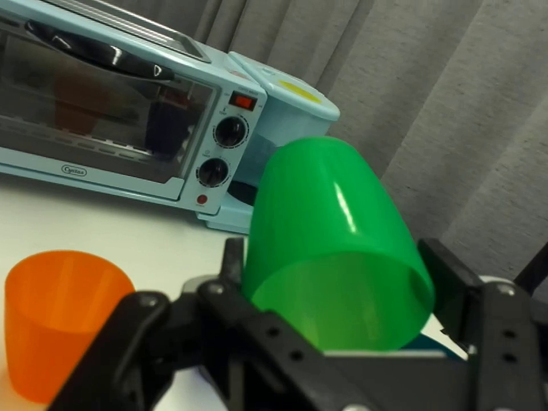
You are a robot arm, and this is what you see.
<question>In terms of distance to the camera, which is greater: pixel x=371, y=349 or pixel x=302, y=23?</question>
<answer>pixel x=302, y=23</answer>
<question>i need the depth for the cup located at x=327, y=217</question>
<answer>145 millimeters</answer>
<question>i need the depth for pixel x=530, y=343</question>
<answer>93 millimeters</answer>
